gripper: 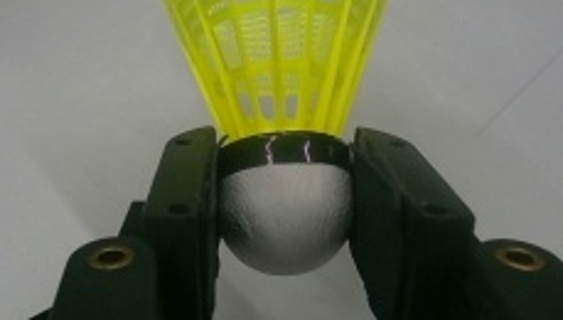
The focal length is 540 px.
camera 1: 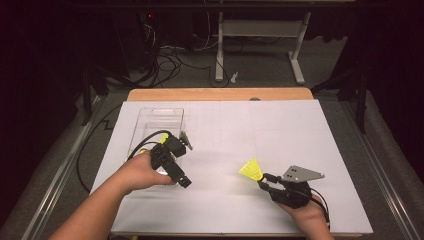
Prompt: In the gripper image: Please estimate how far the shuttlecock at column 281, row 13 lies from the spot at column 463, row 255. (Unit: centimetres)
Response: 4.6 cm

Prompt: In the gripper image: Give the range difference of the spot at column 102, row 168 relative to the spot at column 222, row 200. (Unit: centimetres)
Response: 7.8 cm

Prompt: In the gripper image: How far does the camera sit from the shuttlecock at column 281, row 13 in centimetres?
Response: 8.8 cm

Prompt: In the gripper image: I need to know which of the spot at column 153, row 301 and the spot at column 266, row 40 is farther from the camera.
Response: the spot at column 266, row 40

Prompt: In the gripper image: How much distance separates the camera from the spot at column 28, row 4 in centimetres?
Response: 22.0 cm

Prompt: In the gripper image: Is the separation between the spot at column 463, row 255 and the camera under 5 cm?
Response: no

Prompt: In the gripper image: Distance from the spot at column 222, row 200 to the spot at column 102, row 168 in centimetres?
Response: 9.2 cm

